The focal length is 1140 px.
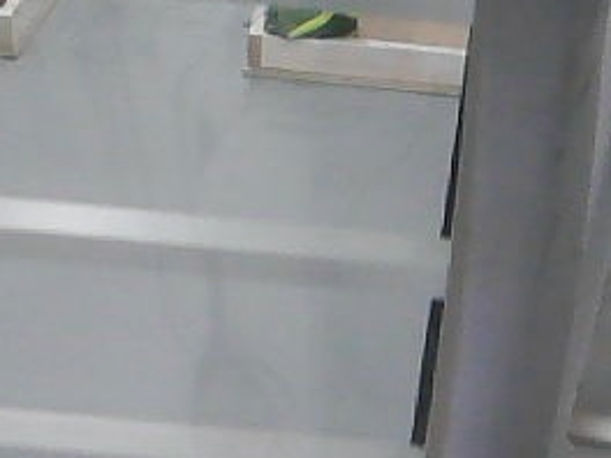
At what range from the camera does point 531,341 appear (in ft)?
0.737

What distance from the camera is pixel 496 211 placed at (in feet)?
0.701

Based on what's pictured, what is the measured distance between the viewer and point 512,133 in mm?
206

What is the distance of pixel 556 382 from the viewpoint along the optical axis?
22.9 cm

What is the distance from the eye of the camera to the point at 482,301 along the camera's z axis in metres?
0.223

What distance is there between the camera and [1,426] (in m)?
0.322
